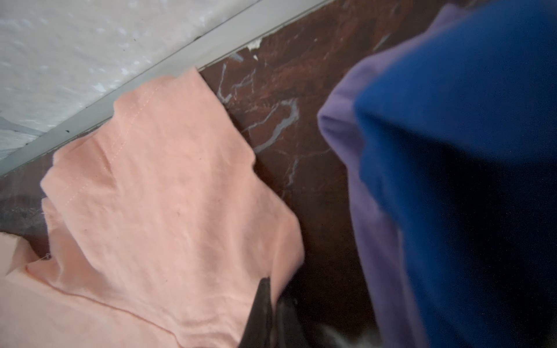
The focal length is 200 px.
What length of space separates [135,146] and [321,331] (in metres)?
0.144

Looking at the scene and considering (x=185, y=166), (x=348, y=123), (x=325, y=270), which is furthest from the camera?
(x=185, y=166)

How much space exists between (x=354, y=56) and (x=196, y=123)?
3.38 inches

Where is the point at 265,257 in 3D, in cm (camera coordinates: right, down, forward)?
(-0.3, 3.8, 9.7)

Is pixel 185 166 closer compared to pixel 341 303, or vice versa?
pixel 341 303

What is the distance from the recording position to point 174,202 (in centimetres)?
11.7

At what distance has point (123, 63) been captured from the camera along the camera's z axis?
15.4 cm

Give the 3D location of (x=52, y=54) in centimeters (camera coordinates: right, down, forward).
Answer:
(-15.2, -7.9, 13.5)

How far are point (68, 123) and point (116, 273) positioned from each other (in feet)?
0.565

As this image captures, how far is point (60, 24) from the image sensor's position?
0.388 ft

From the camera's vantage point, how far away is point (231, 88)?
0.107m

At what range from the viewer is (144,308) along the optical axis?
0.129 m

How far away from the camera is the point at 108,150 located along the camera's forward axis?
0.135 meters

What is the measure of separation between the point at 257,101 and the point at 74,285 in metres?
0.179

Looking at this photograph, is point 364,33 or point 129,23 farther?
point 129,23

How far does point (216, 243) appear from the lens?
0.107 meters

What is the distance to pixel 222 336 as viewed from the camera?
10.9 cm

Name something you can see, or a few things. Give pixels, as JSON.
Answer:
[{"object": "folded blue shirt", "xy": [467, 151]}]
